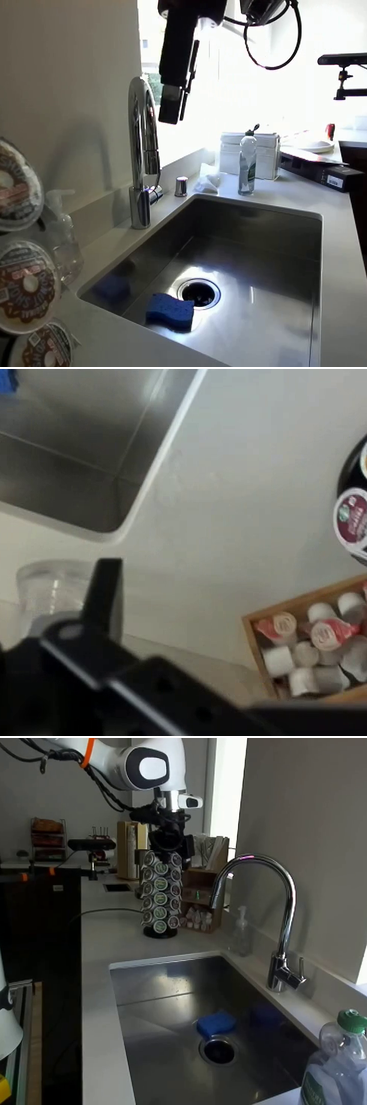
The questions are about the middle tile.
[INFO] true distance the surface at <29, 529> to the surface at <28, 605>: 70 mm
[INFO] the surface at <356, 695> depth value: 473 mm
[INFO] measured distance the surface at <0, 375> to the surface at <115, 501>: 188 mm
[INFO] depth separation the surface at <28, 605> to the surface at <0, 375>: 96 mm
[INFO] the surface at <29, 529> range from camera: 511 mm
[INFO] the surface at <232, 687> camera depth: 606 mm
